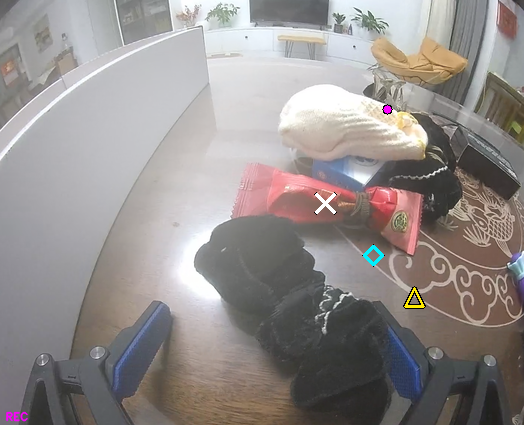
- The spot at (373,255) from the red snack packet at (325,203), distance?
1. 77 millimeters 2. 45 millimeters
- 2.
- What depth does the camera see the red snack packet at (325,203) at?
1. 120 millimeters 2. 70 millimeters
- 1.
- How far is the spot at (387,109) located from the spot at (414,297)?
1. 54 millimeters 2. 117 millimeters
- 2.
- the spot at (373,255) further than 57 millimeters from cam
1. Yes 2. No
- 1.
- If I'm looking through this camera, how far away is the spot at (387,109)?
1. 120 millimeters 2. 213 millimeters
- 1.
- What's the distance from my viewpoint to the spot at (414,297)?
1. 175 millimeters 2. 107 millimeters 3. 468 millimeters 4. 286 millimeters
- 2.
